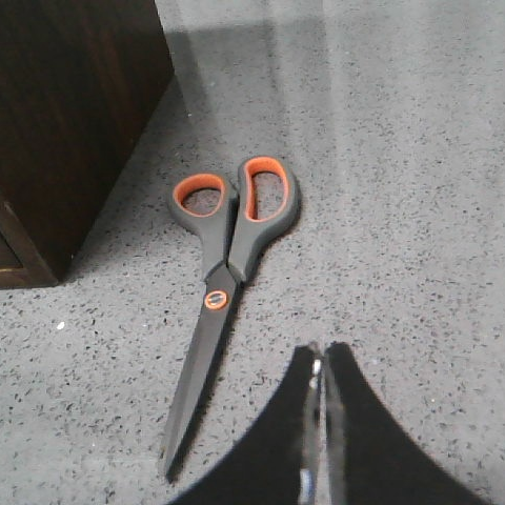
Along its own axes, the gripper should go toward the dark wooden box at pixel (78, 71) by 13.6 cm to the left and 5.8 cm up.
The dark wooden box lies ahead of the gripper tips, along the gripper axis, by 21.4 cm.
